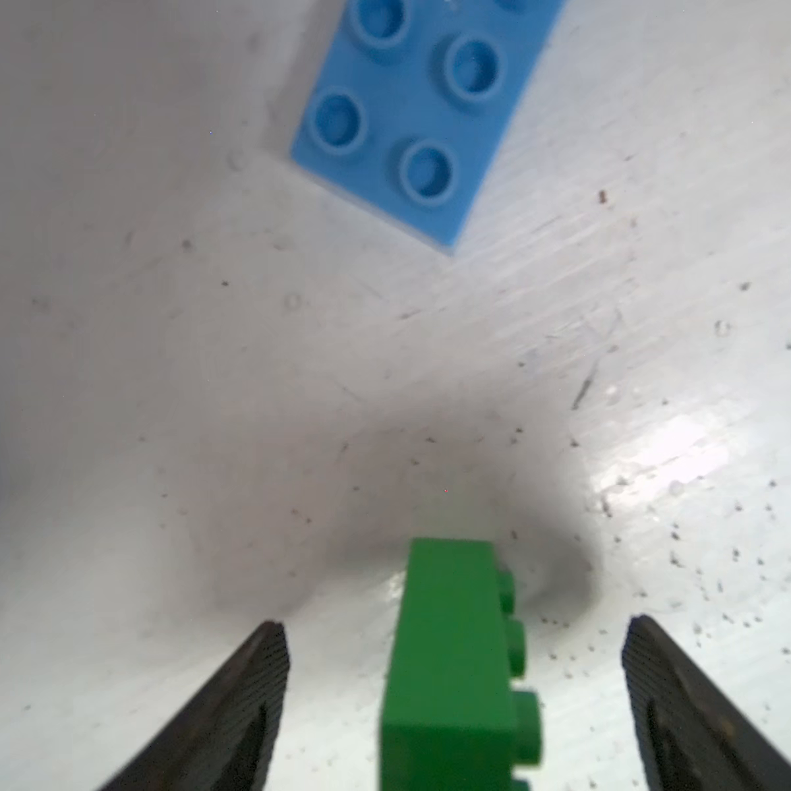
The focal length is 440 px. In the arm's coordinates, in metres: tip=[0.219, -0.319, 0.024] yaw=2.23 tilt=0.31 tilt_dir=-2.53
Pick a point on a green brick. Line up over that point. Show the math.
Green brick: at (459, 723)
Spot straight below the gripper: (449, 597)
Gap right in the picture ~ 0.001 m
Gap up in the picture ~ 0.012 m (measured in the arm's xy plane; from this camera angle, the point appears below the landing spot)
Picture right, in the arm's axes = (cos(yaw), sin(yaw)) = (cos(2.23), sin(2.23)) = (-0.612, 0.790)
Picture up, in the arm's axes = (-sin(yaw), cos(yaw)) = (-0.790, -0.612)
Move = gap right * picture right + gap up * picture up = 0.001 * (-0.612, 0.790) + 0.012 * (-0.790, -0.612) = (-0.010, -0.007) m
Goal = tip + move = (0.219, -0.319) + (-0.010, -0.007) = (0.209, -0.326) m
Length of the move = sqrt((-0.010)**2 + (-0.007)**2) = 0.012 m
Lined up already (within 0.02 m)? 0.012 < 0.02, so yes
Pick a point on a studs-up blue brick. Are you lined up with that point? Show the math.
Studs-up blue brick: at (428, 64)
Spot straight below the gripper: (449, 597)
Gap right in the picture ~ -0.004 m
Gap up in the picture ~ 0.103 m
Picture right, in the arm's axes = (cos(yaw), sin(yaw)) = (cos(2.23), sin(2.23)) = (-0.612, 0.790)
Picture up, in the arm's axes = (-sin(yaw), cos(yaw)) = (-0.790, -0.612)
Move = gap right * picture right + gap up * picture up = -0.004 * (-0.612, 0.790) + 0.103 * (-0.790, -0.612) = (-0.079, -0.066) m
Goal = tip + move = (0.219, -0.319) + (-0.079, -0.066) = (0.140, -0.385) m
Length of the move = sqrt((-0.079)**2 + (-0.066)**2) = 0.103 m
Lined up (within 0.02 m)? 0.103 >= 0.02, so no
